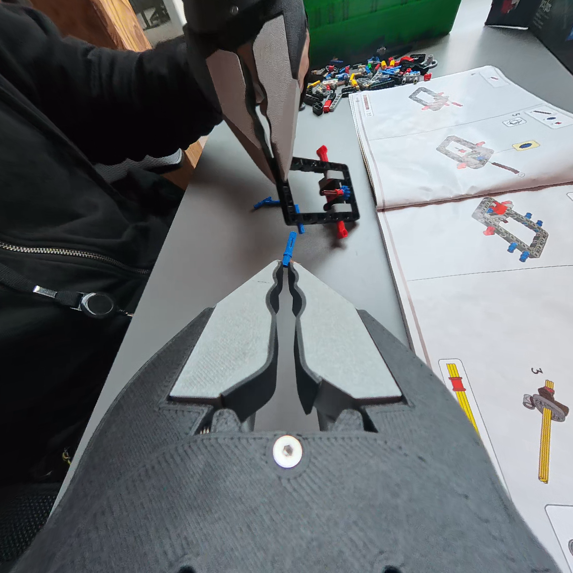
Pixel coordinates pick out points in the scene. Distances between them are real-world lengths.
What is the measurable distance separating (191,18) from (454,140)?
274 mm

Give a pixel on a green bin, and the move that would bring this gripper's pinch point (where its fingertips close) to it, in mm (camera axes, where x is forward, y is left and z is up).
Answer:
[372, 27], offset (267, -150, 437)

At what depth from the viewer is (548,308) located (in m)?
0.16

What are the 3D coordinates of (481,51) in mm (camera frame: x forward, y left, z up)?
(365, -296, 357)

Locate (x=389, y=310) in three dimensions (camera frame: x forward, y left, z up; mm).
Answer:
(189, -81, -19)

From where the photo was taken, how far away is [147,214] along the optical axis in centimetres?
34.3

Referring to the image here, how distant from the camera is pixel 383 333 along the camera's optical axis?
8.5cm

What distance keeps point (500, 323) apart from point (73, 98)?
500mm

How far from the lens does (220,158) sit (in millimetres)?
363

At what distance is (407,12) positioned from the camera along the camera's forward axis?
15.78 inches

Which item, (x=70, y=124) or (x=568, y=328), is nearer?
(x=568, y=328)

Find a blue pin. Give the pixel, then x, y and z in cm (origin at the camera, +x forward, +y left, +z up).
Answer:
(289, 244), at (15.7, -0.2, 2.7)

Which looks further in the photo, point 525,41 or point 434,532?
point 525,41

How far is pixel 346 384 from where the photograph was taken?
67 mm

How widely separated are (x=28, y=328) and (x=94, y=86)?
295 millimetres

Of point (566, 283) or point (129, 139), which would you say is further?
point (129, 139)

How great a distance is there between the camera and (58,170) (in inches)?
10.65

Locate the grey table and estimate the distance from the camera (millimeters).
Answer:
[235,173], 334 millimeters

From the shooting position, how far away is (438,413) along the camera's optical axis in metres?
0.06

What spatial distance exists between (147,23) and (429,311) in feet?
18.06
